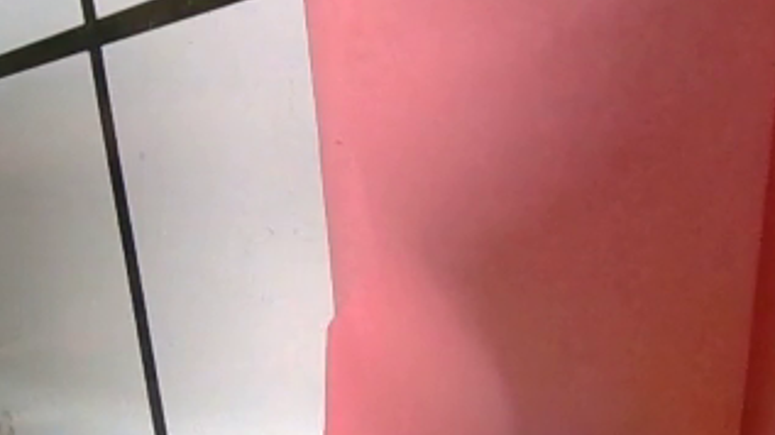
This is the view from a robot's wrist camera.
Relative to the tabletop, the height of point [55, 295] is 0.0 inches.
